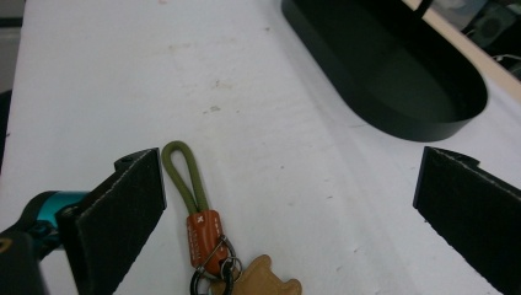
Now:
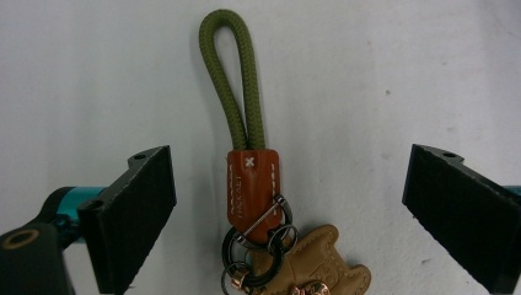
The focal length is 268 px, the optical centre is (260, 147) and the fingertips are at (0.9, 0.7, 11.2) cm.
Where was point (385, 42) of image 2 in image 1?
[273, 141]
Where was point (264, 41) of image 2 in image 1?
[202, 153]
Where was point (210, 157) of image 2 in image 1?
[175, 228]
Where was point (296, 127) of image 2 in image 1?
[228, 198]
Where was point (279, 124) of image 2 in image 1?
[217, 198]
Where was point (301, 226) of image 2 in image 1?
[244, 261]
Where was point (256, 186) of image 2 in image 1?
[207, 234]
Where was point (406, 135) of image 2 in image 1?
[300, 189]
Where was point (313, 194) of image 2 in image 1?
[249, 238]
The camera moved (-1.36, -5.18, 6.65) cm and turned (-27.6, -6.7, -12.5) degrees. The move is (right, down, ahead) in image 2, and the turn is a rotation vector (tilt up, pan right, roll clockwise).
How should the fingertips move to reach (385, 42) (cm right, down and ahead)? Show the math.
In image 1: (273, 141)
Lens distortion: small
With the camera's turn undone = (273, 141) rotated by (27.6, 6.7, 12.5) degrees = (326, 7)
Shift in x = 326 - 385 = -59 px
Pixels from centre = 326 - 260 = 66 px
Depth = (focal length * move right - pixels from centre * move ahead) / shift = (268 * (-1.36) - 66 * 6.65) / (-59) = (-364.48 - 438.9) / (-59) = -803.38 / (-59) = 13.6 cm
Right of the camera = (x - centre x) * depth / focal length = (385 - 260) * 13.6 / 268 = 6.3 cm
Down from the camera = (y - centre y) * depth / focal length = (42 - 147) * 13.6 / 268 = -5.3 cm
From the fingertips = (right, down, depth) - fingertips = (6.3, -5.3, 13.6) - (0.9, 0.7, 11.2) = (5.4, -6.0, 2.4) cm
Would the fingertips close on that exact spot? no
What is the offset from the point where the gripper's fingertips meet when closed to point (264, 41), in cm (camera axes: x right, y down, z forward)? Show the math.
In image 1: (202, 153)
Lens distortion: small
With the camera's turn undone = (202, 153) rotated by (27.6, 6.7, 12.5) degrees = (245, 5)
Shift in y = 5 - 41 = -36 px
Pixels from centre = 5 - 147 = -142 px
Depth = (focal length * move down - pixels from centre * move ahead) / shift = (268 * (-5.18) - (-142) * 6.65) / (-36) = (-1388.24 - (-944.3)) / (-36) = -443.94 / (-36) = 12.3 cm
Right of the camera = (x - centre x) * depth / focal length = (264 - 260) * 12.3 / 268 = 0.2 cm
Down from the camera = (y - centre y) * depth / focal length = (41 - 147) * 12.3 / 268 = -4.9 cm
From the fingertips = (right, down, depth) - fingertips = (0.2, -4.9, 12.3) - (0.9, 0.7, 11.2) = (-0.7, -5.6, 1.1) cm
Would the fingertips close on that exact spot? no
